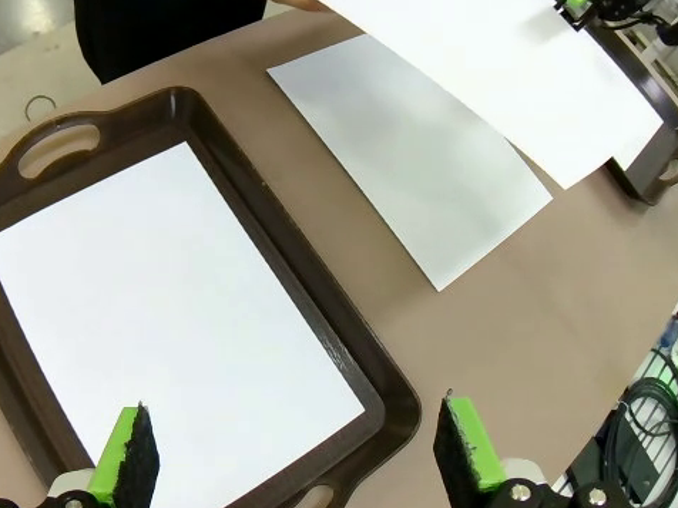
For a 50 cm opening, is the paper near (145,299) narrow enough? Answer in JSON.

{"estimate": true}

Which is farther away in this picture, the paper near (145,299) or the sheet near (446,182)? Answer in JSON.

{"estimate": "sheet"}

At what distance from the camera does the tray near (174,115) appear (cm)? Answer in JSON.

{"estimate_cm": 48.5}

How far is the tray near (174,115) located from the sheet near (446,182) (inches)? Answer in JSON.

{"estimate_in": 11.4}

